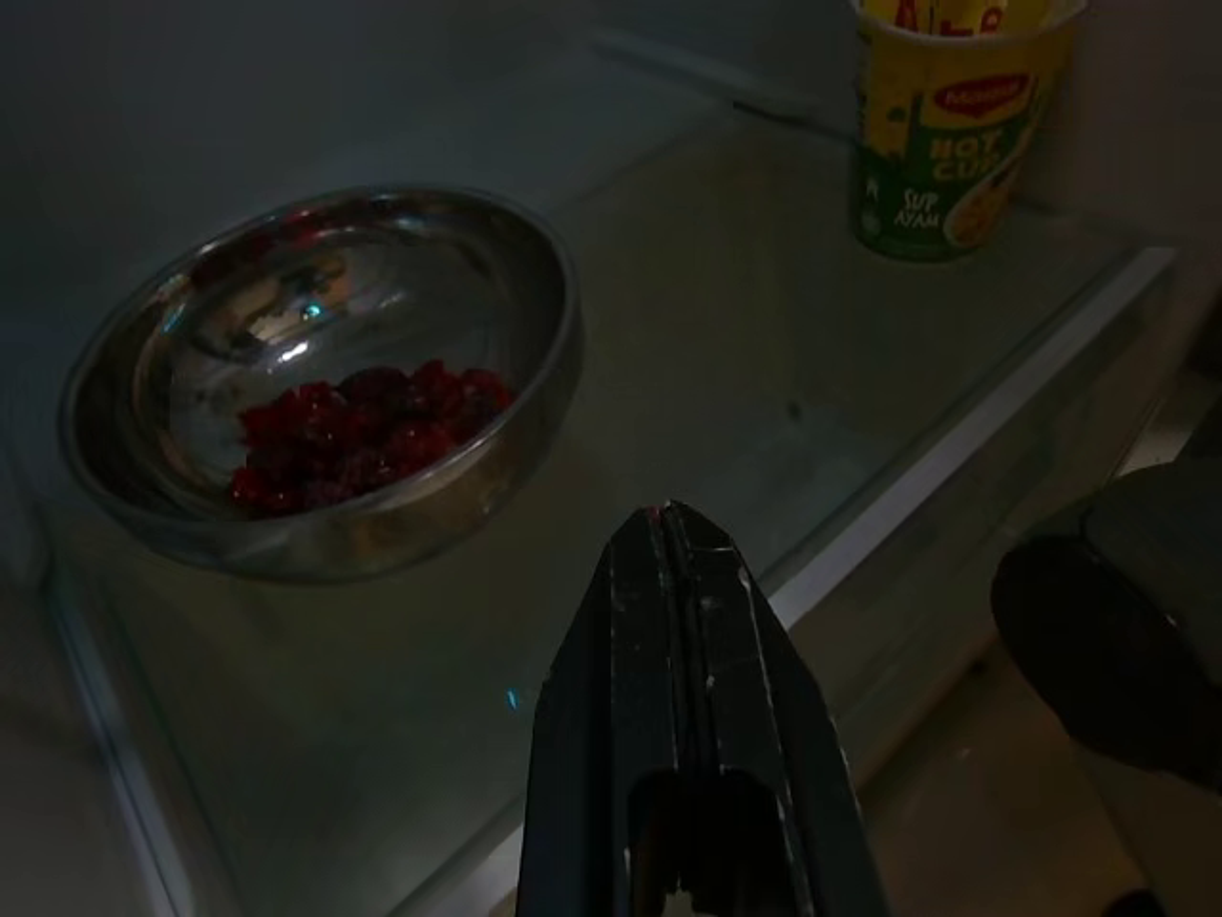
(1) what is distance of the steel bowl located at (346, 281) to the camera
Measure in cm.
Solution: 30.5
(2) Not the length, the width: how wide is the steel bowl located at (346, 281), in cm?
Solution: 16.0
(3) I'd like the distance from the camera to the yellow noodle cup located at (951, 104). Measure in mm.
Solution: 286
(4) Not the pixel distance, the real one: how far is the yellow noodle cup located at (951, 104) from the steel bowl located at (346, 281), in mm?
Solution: 243
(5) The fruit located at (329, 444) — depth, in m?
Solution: 0.282
